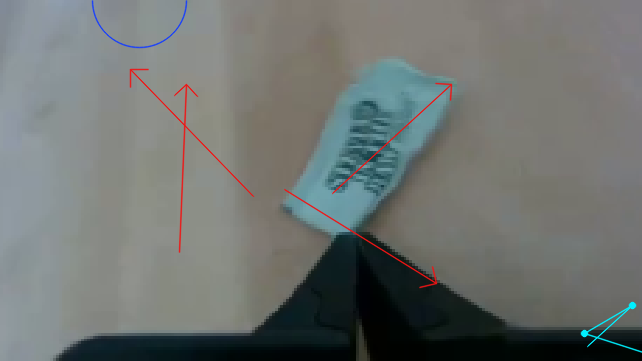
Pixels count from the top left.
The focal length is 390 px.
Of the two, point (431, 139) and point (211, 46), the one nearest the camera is point (431, 139).
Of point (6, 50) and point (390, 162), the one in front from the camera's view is point (390, 162).
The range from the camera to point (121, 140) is 16.5 centimetres.
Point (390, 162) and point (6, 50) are 25.5 centimetres apart.
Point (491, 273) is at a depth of 10.1 centimetres.
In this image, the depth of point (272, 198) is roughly 13.0 centimetres.
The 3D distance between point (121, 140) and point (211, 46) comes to 5.7 centimetres.
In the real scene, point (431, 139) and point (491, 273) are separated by 4.3 centimetres, point to point.
